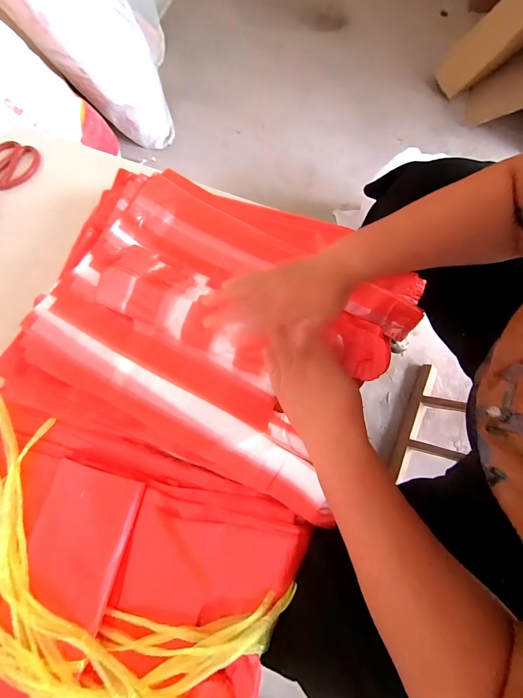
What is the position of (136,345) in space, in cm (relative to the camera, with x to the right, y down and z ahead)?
(-17.1, -0.7, 40.2)

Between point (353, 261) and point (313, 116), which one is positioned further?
point (313, 116)

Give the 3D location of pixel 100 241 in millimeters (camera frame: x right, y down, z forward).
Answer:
(-234, -157, 417)

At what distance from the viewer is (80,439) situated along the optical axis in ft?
1.304

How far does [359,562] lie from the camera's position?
0.952ft

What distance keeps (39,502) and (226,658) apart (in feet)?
0.876

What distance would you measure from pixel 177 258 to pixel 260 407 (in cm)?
24.5

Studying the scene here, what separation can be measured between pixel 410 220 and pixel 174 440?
39.1 cm

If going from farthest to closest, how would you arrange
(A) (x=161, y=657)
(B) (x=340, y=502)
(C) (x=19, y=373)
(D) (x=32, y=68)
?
(D) (x=32, y=68), (C) (x=19, y=373), (A) (x=161, y=657), (B) (x=340, y=502)

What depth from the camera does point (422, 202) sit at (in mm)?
352

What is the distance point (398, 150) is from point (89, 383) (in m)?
1.316

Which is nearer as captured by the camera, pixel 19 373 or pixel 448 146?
pixel 19 373

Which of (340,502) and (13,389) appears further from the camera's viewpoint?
(13,389)

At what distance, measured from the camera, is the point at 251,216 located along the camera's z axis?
1.522 feet

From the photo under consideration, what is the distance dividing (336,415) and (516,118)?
4.417 feet

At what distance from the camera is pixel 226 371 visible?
0.404 meters

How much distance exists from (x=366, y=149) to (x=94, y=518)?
1.398 metres

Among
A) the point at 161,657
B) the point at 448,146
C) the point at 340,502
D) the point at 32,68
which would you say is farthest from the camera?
the point at 448,146

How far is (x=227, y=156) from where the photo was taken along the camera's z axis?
1133 mm

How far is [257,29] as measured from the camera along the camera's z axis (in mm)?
1367

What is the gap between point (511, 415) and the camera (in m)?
0.286

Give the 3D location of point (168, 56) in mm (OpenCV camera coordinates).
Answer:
(-430, -1346, 1274)

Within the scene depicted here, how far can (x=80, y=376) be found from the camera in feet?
1.279
